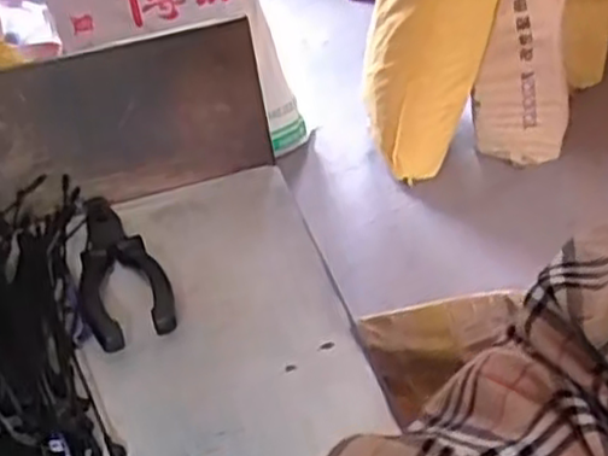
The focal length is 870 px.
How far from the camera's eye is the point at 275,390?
0.446 metres

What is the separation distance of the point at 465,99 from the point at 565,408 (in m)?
1.778

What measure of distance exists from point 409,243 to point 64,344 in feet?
4.820

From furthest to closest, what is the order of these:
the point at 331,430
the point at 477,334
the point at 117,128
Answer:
the point at 477,334 > the point at 117,128 > the point at 331,430

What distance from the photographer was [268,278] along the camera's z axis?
529mm

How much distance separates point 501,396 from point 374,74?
5.754 feet

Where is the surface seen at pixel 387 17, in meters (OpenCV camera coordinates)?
(0.189, -0.474, 1.948)

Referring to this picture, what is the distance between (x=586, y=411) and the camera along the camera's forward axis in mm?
296

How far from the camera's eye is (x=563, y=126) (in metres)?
2.037

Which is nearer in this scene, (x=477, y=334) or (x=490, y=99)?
(x=477, y=334)

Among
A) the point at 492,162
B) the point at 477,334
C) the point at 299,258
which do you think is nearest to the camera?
the point at 299,258

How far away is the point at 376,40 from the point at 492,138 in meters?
0.384

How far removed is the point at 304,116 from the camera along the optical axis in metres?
2.306

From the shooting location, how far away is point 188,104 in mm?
615

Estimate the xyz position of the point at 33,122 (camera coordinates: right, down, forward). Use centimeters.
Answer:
(-18.5, -7.2, 59.7)

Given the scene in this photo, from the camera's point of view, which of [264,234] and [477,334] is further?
[477,334]

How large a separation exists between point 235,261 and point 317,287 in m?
0.065

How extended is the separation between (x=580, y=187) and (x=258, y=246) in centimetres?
167.4

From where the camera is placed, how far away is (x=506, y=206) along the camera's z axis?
1994 mm

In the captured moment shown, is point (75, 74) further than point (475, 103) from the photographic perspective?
No

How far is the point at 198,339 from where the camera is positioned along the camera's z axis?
1.600 feet

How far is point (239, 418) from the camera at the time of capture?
43.3 cm

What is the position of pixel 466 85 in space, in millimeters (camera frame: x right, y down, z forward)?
(373, -328, 1981)
